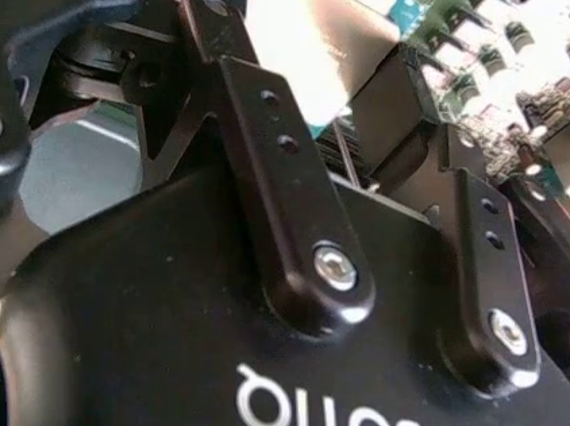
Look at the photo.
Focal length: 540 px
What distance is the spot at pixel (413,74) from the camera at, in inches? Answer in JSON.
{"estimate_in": 5.1}
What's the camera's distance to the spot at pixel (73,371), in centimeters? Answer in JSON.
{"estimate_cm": 4.7}
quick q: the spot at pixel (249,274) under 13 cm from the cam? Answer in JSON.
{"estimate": true}
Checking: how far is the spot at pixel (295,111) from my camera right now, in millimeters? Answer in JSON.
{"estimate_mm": 82}
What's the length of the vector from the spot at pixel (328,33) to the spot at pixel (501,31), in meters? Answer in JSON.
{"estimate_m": 0.094}
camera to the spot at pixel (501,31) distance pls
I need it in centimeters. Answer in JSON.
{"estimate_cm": 19.2}
